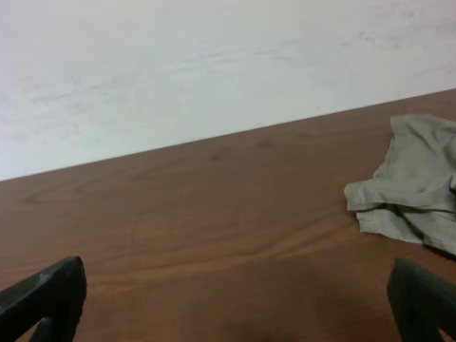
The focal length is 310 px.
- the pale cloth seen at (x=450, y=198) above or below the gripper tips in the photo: above
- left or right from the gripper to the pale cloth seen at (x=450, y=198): right
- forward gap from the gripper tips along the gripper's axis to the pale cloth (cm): 17
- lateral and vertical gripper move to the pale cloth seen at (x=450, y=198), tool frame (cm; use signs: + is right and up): (19, -6)
